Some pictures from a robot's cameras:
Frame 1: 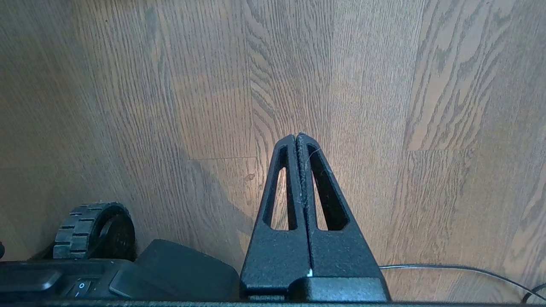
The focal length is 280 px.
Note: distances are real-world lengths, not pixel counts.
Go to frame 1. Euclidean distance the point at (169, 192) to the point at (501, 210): 62.5 cm.
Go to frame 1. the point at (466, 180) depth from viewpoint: 48.4 cm.
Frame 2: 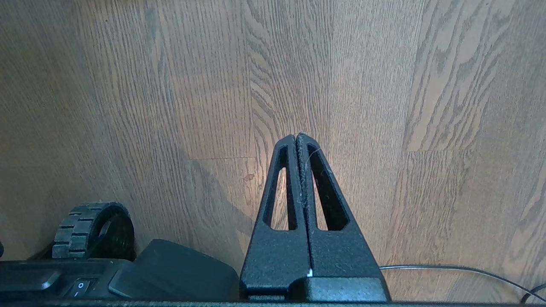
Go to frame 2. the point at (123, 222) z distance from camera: 49.6 cm.
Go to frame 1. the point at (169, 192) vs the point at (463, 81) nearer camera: The point at (463, 81).
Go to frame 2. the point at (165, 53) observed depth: 41.1 cm.
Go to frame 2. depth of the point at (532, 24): 38.4 cm.
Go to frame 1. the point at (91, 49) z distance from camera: 40.9 cm.
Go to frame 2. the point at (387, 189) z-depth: 49.2 cm.
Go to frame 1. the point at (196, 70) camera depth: 41.9 cm.
